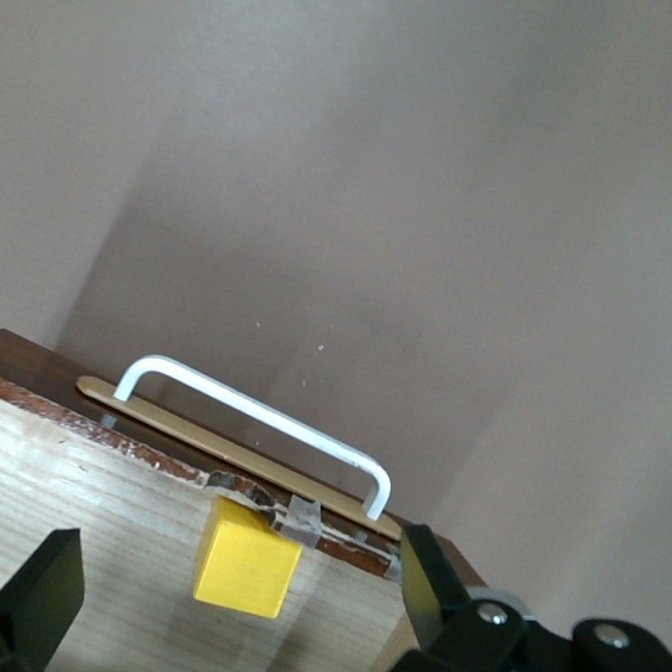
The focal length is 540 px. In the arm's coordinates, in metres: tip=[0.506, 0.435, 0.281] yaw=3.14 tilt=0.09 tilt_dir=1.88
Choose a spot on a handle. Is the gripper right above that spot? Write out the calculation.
Handle: at (261, 416)
Spot straight below the gripper: (248, 395)
Gap right in the image ~ 0.007 m
Gap up in the image ~ -0.012 m
Image right, in the arm's axes = (cos(yaw), sin(yaw)) = (cos(3.14), sin(3.14)) = (-1.000, 0.002)
Image up, in the arm's axes = (-sin(yaw), cos(yaw)) = (-0.002, -1.000)
Move = gap right * image right + gap up * image up = 0.007 * (-1.000, 0.002) + (-0.012) * (-0.002, -1.000) = (-0.007, 0.012) m
Goal = tip + move = (0.506, 0.435) + (-0.007, 0.012) = (0.499, 0.447) m
Distance to move = sqrt((-0.007)**2 + 0.012**2) = 0.014 m
Lined up (within 0.02 m)? 0.014 < 0.02, so yes
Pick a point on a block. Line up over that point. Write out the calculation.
Block: at (244, 560)
Spot straight below the gripper: (248, 395)
Gap right in the image ~ -0.004 m
Gap up in the image ~ -0.085 m
Image right, in the arm's axes = (cos(yaw), sin(yaw)) = (cos(3.14), sin(3.14)) = (-1.000, 0.002)
Image up, in the arm's axes = (-sin(yaw), cos(yaw)) = (-0.002, -1.000)
Move = gap right * image right + gap up * image up = -0.004 * (-1.000, 0.002) + (-0.085) * (-0.002, -1.000) = (0.004, 0.085) m
Goal = tip + move = (0.506, 0.435) + (0.004, 0.085) = (0.510, 0.520) m
Distance to move = sqrt(0.004**2 + 0.085**2) = 0.085 m
Lined up to begin with (within 0.02 m)? 0.085 >= 0.02, so no
